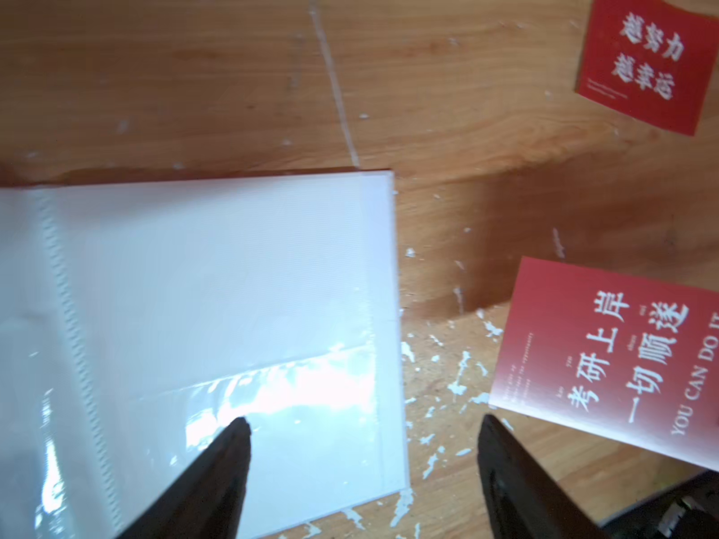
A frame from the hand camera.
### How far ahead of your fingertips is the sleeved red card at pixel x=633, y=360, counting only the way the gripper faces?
7.4 cm

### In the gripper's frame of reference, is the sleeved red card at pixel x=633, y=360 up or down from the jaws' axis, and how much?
4.1 cm down

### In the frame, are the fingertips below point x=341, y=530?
no

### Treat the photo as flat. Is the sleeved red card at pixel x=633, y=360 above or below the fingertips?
above

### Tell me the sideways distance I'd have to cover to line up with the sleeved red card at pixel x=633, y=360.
16.2 cm to the right

